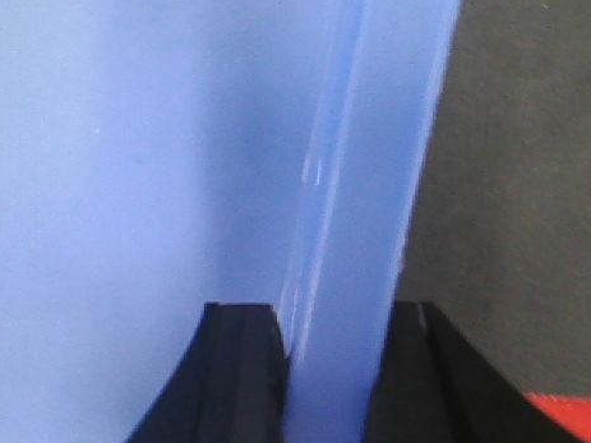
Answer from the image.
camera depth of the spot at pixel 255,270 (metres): 0.163
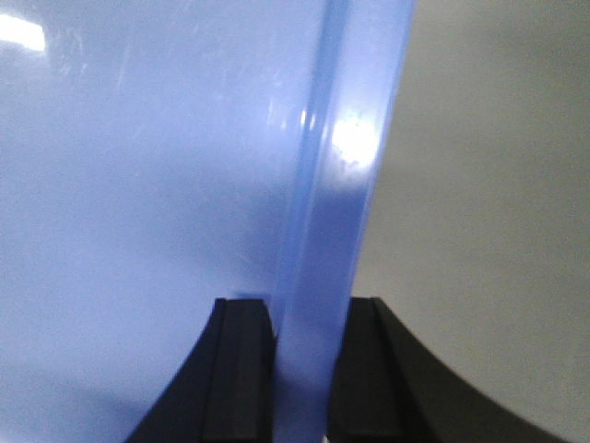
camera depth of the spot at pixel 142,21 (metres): 0.143
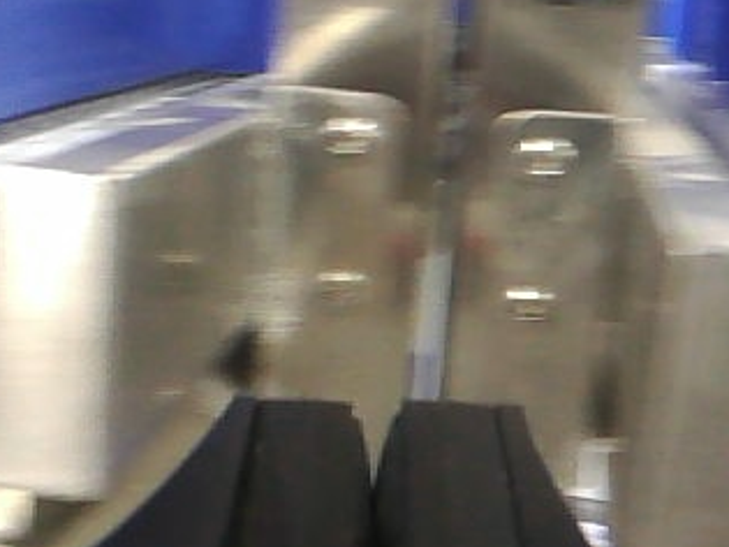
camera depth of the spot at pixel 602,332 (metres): 0.351
